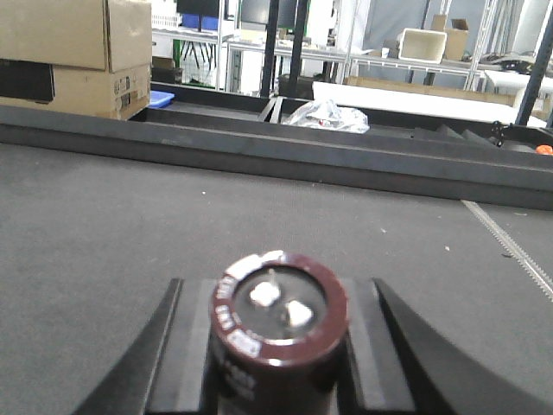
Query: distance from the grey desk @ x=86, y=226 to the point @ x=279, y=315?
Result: Approximately 22 inches.
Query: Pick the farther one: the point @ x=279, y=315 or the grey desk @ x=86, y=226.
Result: That's the grey desk.
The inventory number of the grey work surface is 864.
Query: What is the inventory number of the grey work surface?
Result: The inventory number of the grey work surface is 864.
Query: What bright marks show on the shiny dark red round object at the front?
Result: White glare spots
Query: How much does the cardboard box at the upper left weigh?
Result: Can't tell from the photo
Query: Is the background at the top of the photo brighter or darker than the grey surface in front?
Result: The background at the top is brighter than the grey surface.
